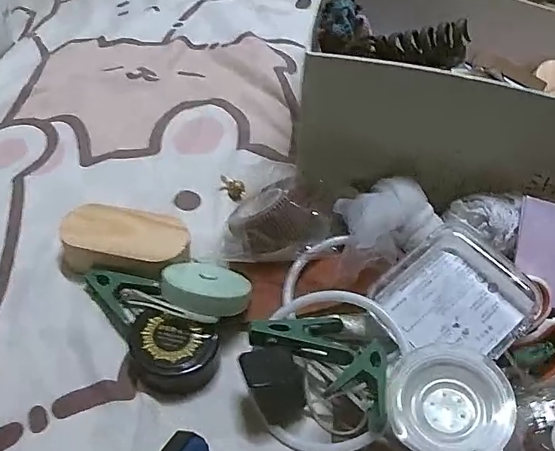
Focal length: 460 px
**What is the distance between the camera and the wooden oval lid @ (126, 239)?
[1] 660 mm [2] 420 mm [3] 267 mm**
[3] 267 mm

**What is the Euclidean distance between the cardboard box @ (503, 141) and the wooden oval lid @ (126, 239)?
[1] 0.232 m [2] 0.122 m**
[1] 0.232 m

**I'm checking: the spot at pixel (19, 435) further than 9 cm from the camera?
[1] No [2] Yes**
[2] Yes

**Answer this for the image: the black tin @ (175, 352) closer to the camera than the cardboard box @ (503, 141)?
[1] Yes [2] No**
[1] Yes

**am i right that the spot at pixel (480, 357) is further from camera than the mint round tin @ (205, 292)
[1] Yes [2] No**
[2] No

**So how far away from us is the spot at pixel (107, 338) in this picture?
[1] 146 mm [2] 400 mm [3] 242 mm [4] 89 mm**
[3] 242 mm

